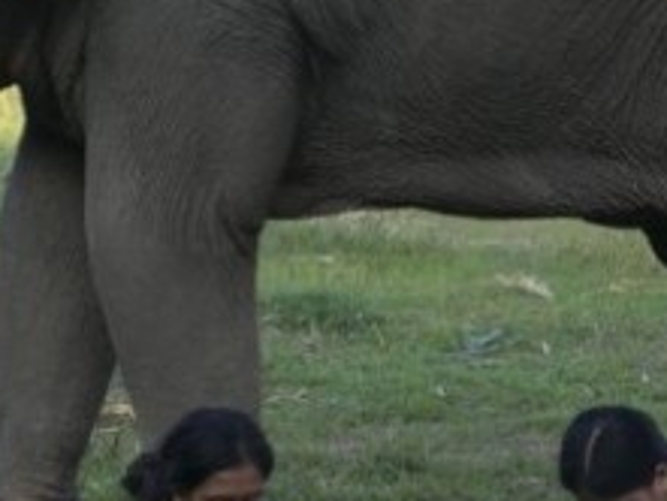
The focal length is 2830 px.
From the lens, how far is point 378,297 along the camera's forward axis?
1152 centimetres

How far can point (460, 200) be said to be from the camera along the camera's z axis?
242 inches

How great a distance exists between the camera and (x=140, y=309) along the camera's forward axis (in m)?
5.81

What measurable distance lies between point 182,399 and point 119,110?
0.62 metres

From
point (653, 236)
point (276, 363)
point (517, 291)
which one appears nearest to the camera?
point (653, 236)

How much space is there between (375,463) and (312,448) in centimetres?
43

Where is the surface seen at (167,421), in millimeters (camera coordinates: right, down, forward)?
(-340, 350, 5796)

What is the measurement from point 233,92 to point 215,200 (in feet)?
0.75

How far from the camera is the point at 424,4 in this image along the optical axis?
597 cm

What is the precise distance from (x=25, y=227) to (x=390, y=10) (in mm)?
1077

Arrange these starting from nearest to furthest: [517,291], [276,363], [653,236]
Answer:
1. [653,236]
2. [276,363]
3. [517,291]

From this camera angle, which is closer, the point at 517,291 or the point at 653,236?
the point at 653,236

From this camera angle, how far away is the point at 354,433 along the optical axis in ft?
28.4

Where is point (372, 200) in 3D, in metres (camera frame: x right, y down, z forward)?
(0.08, -0.11, 6.12)

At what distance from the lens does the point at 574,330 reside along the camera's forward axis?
10.8 meters

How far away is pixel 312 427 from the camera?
8.76 meters

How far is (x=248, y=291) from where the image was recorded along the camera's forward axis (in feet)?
19.4

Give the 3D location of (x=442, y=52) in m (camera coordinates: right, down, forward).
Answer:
(0.23, -0.42, 5.99)

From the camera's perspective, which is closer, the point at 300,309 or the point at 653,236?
the point at 653,236

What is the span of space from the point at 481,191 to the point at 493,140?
0.12 metres

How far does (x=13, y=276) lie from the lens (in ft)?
21.4

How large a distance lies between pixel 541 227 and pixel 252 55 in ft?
28.1
